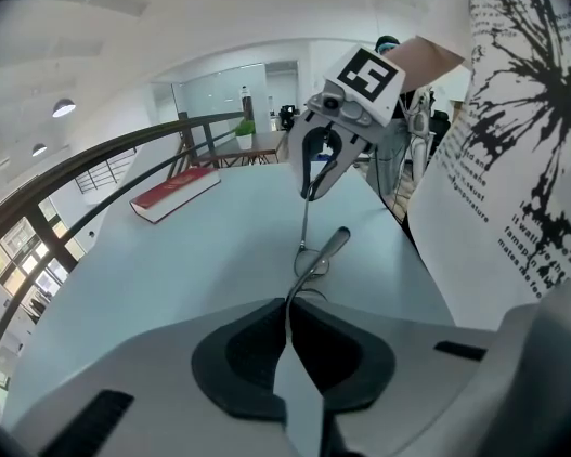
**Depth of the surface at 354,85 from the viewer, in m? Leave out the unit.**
0.132

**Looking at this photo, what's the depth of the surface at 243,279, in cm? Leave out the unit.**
24.3

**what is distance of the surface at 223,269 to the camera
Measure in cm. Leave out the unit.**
26.2

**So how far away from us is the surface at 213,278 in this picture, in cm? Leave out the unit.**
24.8

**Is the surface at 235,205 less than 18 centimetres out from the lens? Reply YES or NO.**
NO

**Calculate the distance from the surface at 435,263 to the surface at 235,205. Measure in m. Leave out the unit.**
0.450

